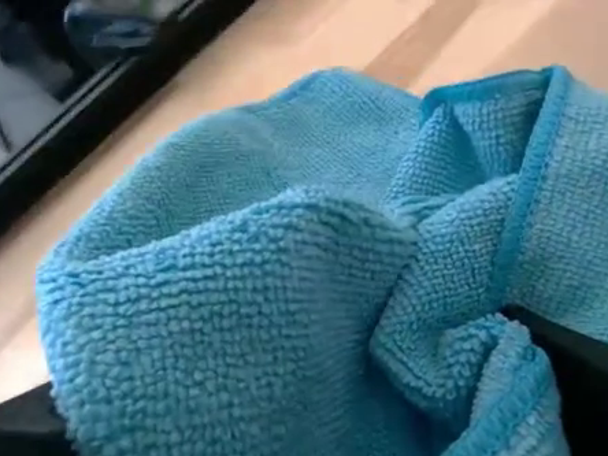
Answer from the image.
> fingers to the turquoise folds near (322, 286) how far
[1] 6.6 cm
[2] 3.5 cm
2
